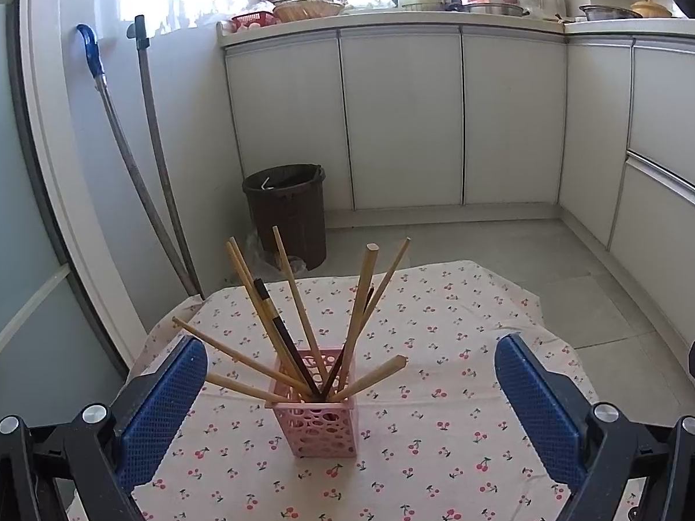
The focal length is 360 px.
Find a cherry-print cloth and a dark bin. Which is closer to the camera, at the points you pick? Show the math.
Cherry-print cloth: pixel (411, 499), depth ≈ 27.1 cm
Dark bin: pixel (287, 210), depth ≈ 102.4 cm
Depths: 27.1 < 102.4
Closer: cherry-print cloth
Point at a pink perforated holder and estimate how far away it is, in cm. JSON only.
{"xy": [322, 421], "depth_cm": 28.5}
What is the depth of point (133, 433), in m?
0.062
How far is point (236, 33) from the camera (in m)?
1.021
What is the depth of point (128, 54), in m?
0.585
